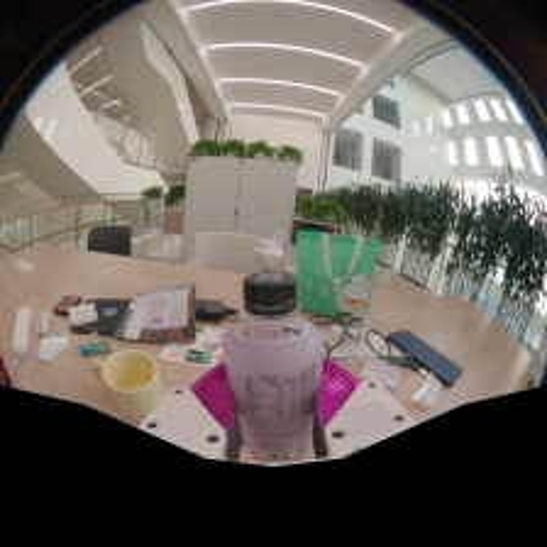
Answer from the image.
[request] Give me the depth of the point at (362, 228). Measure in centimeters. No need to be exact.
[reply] Roughly 453 centimeters.
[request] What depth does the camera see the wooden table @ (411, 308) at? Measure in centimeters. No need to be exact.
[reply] It's roughly 80 centimeters from the lens.
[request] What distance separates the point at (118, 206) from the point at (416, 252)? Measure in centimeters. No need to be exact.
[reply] Around 630 centimeters.
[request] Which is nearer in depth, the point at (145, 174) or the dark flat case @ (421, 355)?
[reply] The dark flat case @ (421, 355), by the look of it.
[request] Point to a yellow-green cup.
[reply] (128, 372)
